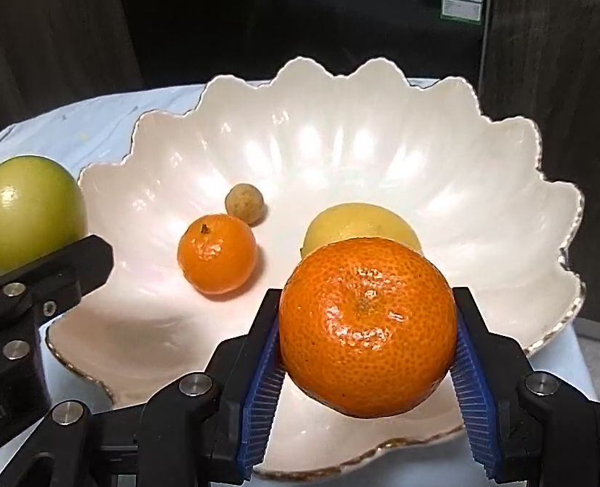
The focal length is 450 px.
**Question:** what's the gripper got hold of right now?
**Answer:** it's holding an orange citrus fruit, like a mandarin.

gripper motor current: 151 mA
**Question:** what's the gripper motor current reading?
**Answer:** 151 mA

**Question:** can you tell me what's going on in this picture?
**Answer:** a black gripper is holding an orange citrus fruit over a scalloped bowl with a few other fruits in it, and there's a round green fruit off to the left.

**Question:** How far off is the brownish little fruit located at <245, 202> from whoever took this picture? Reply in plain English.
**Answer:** The estimated depth of the brownish little fruit located at <245, 202> from the camera is 28.2 cm.

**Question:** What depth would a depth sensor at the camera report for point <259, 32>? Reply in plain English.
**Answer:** From the lens, point <259, 32> is about 54.2 cm away.

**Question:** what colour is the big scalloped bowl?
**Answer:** it's a creamy white with a thin brownish-gold rim.

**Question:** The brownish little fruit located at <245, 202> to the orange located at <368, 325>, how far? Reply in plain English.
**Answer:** Between the brownish little fruit located at <245, 202> and the orange located at <368, 325>, the distance is 20.1 cm.

